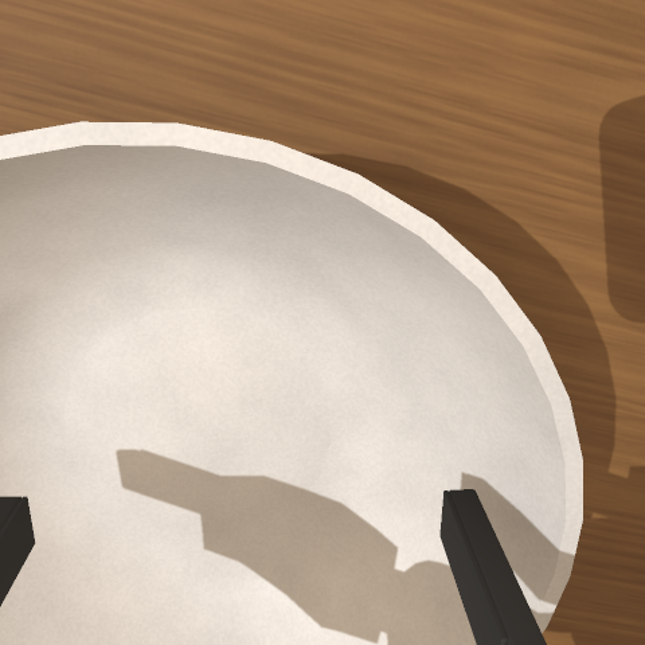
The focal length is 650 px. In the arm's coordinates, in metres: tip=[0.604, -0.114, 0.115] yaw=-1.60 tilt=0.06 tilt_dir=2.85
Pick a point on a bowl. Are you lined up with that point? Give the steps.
Bowl: pixel (203, 394)
Where the gripper would land: (248, 438)
Offset right in the image ≈ -0.009 m
Offset up in the image ≈ 0.012 m
Image right, in the arm's axes = (cos(yaw), sin(yaw)) = (cos(-1.60), sin(-1.60)) = (-0.029, -1.000)
Image up, in the arm's axes = (-sin(yaw), cos(yaw)) = (1.000, -0.029)
Move = offset right × image right + offset up × image up = -0.009 × (-0.029, -1.000) + 0.012 × (1.000, -0.029) = (0.012, 0.009) m
New position = tip + move = (0.604, -0.114) + (0.012, 0.009) = (0.616, -0.105) m
Length of the move = √(0.012² + 0.009²) = 0.015 m
Lined up (within 0.02 m)? 0.015 < 0.02, so yes
